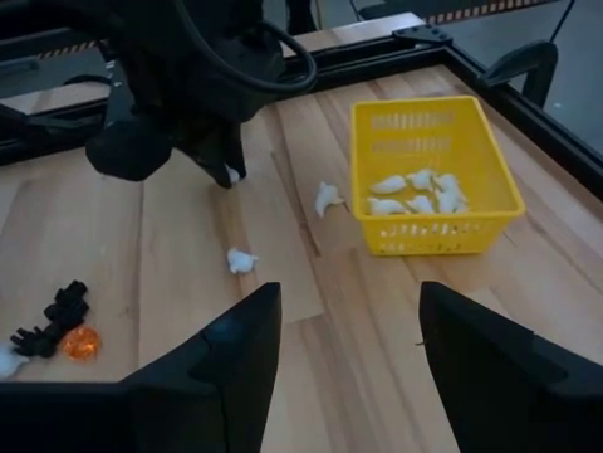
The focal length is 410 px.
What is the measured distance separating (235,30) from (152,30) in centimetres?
6.8

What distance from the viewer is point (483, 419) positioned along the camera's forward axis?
0.240 feet

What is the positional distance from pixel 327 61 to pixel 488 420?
524mm

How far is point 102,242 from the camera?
37.0cm

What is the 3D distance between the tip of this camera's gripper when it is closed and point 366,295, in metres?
0.20

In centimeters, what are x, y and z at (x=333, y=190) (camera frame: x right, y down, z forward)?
(3.0, -3.3, 38.2)

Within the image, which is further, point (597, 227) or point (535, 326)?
point (597, 227)

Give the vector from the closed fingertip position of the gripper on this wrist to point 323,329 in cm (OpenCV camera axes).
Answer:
(0.2, 5.2, 17.5)

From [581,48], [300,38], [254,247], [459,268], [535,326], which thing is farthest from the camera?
[581,48]

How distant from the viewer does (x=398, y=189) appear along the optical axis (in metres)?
0.36

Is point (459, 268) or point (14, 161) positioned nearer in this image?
point (459, 268)

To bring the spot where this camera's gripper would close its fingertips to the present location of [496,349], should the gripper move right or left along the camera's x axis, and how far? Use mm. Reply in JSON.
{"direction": "right", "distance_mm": 20}

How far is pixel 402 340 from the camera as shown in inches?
10.68

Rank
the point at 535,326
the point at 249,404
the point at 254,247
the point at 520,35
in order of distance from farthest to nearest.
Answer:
the point at 520,35, the point at 254,247, the point at 535,326, the point at 249,404

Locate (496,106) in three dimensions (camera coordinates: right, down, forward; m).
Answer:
(0.212, -0.130, 0.438)

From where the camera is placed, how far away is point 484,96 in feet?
1.49

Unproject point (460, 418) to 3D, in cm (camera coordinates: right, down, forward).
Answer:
(3.3, 3.9, 8.2)

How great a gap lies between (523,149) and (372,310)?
237mm

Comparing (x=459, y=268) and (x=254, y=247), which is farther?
(x=254, y=247)

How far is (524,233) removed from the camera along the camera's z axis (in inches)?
12.67

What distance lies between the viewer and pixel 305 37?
619 mm

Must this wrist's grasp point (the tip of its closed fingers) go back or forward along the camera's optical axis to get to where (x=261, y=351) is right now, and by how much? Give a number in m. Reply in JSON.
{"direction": "back", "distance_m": 0.027}

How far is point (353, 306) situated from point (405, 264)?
0.178ft

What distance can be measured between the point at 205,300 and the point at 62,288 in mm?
126

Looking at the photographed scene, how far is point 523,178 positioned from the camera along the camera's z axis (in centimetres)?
36.5

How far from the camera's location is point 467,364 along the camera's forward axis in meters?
0.08

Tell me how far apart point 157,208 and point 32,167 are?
188 mm
